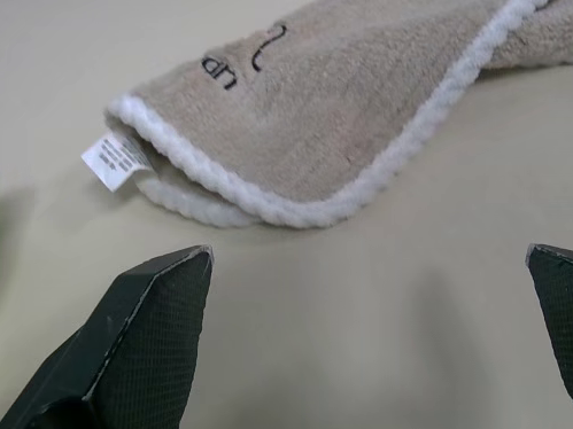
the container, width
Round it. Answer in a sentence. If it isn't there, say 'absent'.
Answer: absent
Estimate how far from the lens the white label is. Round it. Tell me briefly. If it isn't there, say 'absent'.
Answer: About 19 centimeters from the camera.
